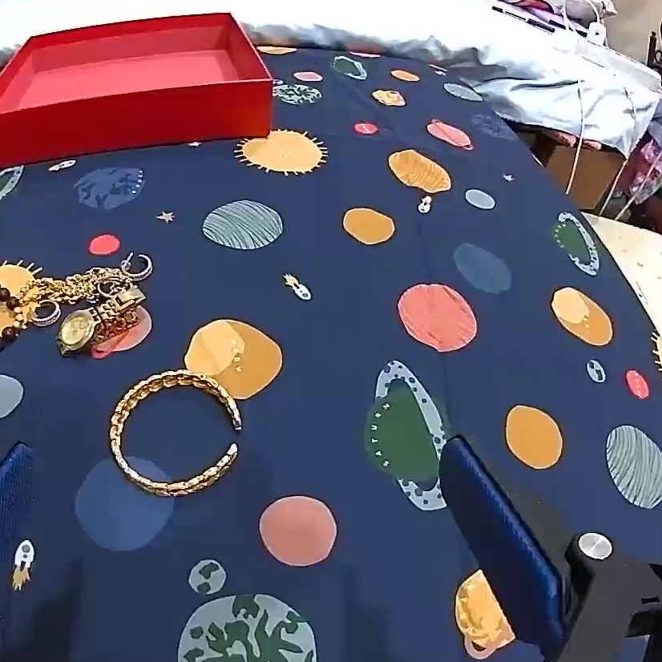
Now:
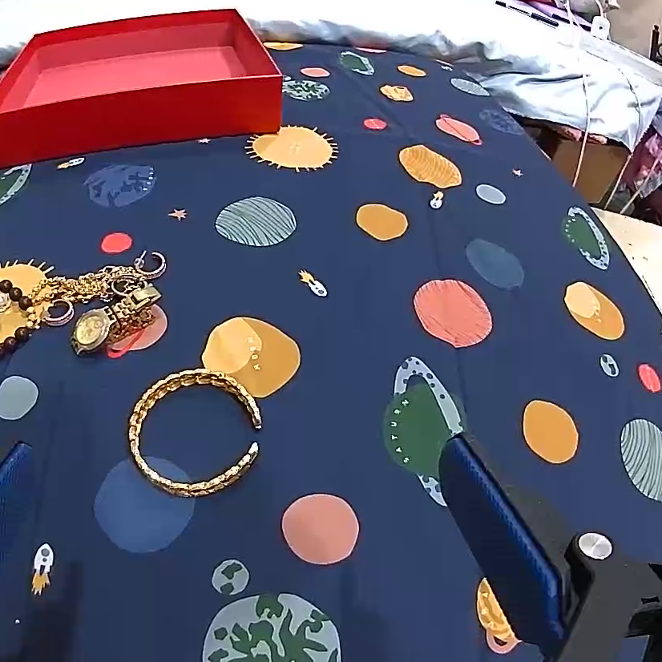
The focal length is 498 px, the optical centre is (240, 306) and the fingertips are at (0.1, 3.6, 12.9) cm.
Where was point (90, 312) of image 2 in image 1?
[75, 312]
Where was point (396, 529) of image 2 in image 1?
[376, 531]
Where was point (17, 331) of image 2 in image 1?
[4, 331]
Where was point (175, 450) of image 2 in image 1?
[156, 449]
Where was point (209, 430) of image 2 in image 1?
[189, 430]
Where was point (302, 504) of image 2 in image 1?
[280, 506]
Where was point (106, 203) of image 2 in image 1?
[95, 206]
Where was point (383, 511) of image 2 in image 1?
[362, 514]
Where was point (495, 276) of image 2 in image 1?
[482, 281]
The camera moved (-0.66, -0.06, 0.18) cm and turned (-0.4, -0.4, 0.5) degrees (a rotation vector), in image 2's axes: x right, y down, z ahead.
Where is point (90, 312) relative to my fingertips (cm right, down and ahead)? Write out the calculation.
Match in image 1: (75, 312)
Lens distortion: too large to triangulate
Estimated depth ≈ 24.5 cm
Right of the camera ≈ -7.6 cm
Down from the camera ≈ 0.3 cm
From the fingertips = (right, down, depth) - fingertips = (-7.6, 0.3, 24.5) - (0.1, 3.6, 12.9) = (-7.7, -3.3, 11.6) cm
Between the fingers? no
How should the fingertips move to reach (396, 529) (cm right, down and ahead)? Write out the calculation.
Match in image 1: (376, 531)
Lens distortion: too large to triangulate
Estimated depth ≈ 18.0 cm
Right of the camera ≈ 6.3 cm
Down from the camera ≈ 9.0 cm
From the fingertips = (right, down, depth) - fingertips = (6.3, 9.0, 18.0) - (0.1, 3.6, 12.9) = (6.2, 5.4, 5.1) cm
Between the fingers? no
